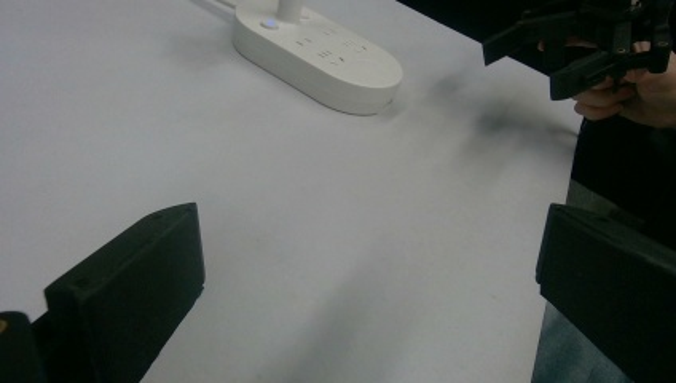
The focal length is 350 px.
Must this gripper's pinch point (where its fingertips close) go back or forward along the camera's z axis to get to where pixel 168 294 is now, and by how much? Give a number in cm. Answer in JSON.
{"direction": "back", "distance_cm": 4.1}

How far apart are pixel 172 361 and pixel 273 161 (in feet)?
0.454

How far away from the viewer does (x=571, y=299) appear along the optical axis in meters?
0.079

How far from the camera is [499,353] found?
194 mm

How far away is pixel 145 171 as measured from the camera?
0.213 meters

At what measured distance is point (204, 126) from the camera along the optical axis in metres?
0.252

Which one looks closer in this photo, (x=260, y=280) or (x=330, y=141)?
(x=260, y=280)

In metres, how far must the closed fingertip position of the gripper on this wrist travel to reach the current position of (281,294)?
0.094

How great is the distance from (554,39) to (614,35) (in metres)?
0.066

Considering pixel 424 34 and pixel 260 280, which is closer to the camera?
pixel 260 280

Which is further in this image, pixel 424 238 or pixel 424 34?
pixel 424 34

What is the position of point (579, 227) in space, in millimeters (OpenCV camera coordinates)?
(54, 8, 77)

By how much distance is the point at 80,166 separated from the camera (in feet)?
0.666

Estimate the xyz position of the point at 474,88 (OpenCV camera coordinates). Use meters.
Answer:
(0.165, -0.125, 0.419)

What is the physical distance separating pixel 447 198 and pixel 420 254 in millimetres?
65

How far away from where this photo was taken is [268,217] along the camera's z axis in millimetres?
215

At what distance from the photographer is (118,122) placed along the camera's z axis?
0.766ft

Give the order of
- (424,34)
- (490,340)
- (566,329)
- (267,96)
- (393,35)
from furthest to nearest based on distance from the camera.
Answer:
1. (424,34)
2. (393,35)
3. (267,96)
4. (566,329)
5. (490,340)

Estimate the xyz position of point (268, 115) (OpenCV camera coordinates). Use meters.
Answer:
(-0.056, -0.062, 0.280)

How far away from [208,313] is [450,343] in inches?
5.11

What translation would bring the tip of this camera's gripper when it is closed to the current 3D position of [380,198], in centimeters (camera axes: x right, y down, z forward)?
(2.1, -0.2, 13.8)

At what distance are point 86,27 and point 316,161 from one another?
0.236m

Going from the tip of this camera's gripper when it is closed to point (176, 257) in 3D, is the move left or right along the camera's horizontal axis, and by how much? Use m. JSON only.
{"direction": "left", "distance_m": 0.045}

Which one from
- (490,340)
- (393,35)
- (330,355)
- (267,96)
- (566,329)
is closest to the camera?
(330,355)

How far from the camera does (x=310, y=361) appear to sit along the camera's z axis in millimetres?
165

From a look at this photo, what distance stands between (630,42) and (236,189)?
30.1cm

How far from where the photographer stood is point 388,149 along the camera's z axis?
0.964 feet
